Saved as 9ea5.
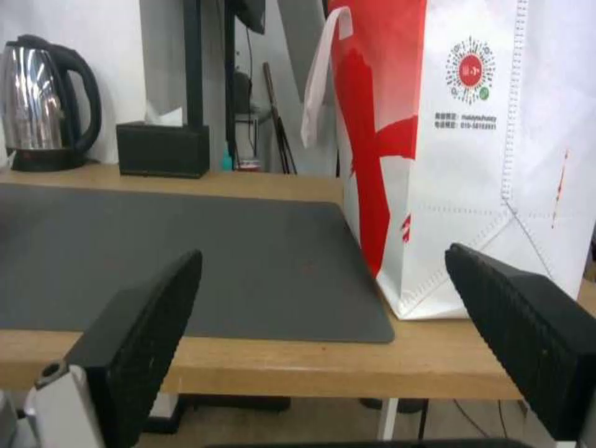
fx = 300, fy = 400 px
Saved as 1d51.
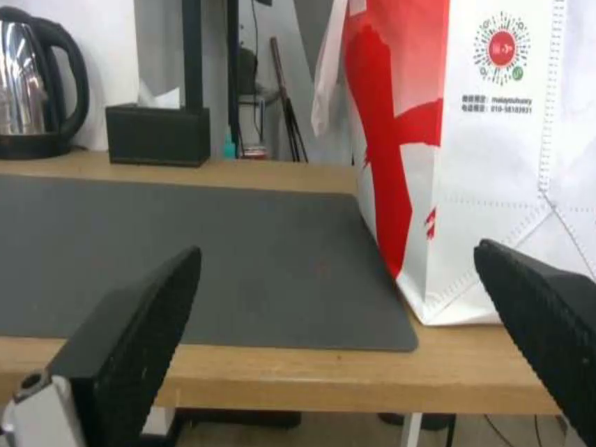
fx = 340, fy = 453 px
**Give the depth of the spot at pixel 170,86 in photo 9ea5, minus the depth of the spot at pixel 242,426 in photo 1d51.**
-32.8 centimetres

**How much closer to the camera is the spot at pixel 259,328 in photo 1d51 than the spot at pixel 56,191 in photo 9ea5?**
31.1 centimetres

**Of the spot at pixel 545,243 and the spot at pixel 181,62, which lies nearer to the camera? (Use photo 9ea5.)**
the spot at pixel 545,243

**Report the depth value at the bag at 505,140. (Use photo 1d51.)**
27.6 centimetres

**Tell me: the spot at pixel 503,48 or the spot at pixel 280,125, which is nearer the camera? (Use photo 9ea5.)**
the spot at pixel 503,48

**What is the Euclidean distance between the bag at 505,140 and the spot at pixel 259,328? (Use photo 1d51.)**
23.9 centimetres

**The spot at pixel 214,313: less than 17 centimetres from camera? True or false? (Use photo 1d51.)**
false

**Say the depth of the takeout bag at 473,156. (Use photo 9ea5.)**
28.2 centimetres

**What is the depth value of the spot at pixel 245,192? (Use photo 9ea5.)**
70.1 centimetres

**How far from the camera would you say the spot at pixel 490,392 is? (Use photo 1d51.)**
26.0 centimetres

